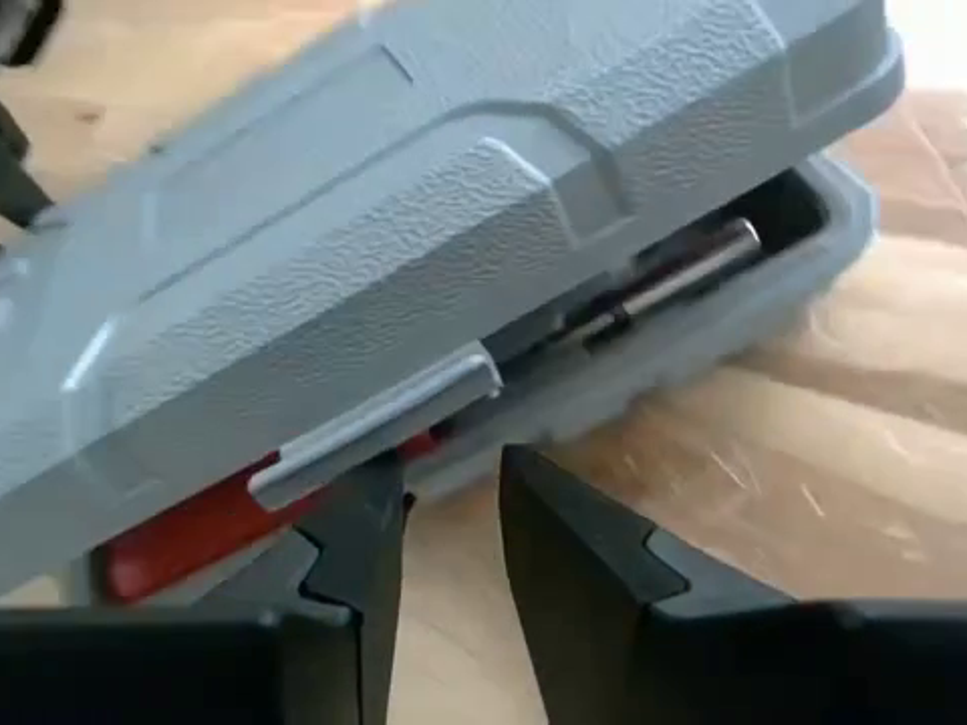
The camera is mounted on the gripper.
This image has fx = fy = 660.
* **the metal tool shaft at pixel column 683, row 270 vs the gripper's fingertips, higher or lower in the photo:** higher
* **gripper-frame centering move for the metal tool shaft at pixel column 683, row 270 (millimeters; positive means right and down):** [46, -28]
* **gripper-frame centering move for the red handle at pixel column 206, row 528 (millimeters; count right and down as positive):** [-54, 32]
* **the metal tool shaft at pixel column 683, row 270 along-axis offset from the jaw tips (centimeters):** 3.2
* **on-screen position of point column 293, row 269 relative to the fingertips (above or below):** above
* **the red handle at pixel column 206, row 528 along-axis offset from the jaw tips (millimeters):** 30
